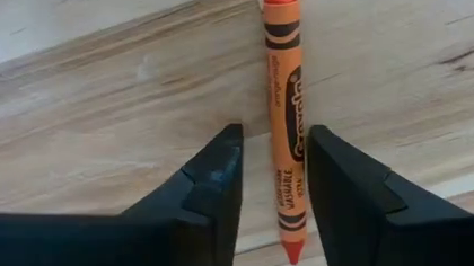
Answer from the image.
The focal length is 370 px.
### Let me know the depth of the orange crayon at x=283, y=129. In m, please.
About 0.092 m.

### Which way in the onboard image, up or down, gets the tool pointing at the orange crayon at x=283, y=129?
Up.

